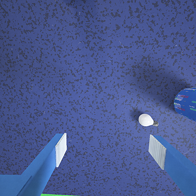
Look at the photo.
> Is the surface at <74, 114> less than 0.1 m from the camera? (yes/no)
no
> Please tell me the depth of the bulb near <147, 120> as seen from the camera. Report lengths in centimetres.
21.2 cm
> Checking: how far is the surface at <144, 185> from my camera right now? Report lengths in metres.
0.266 m
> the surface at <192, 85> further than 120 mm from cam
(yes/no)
yes
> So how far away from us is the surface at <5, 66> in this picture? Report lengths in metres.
0.238 m
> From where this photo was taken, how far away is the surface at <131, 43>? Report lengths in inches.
8.5 in
